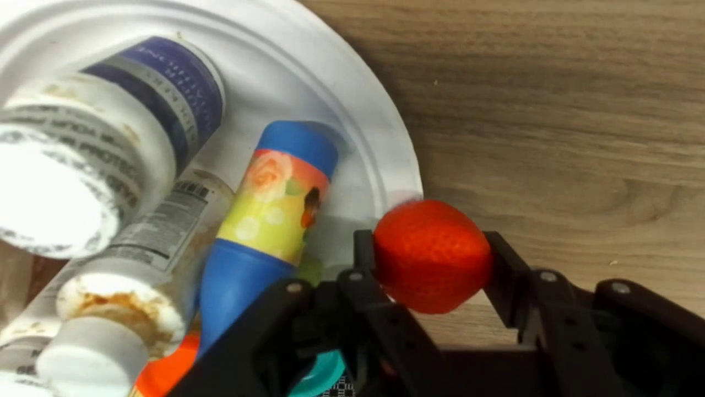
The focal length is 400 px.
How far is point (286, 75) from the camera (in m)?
0.155
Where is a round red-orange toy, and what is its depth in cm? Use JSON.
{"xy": [432, 270], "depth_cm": 14.9}
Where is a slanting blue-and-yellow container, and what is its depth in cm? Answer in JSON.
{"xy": [276, 204], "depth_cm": 14.4}
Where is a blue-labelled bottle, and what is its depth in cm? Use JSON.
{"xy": [159, 94], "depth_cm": 12.1}
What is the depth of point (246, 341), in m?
0.095
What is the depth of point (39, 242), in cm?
10.3
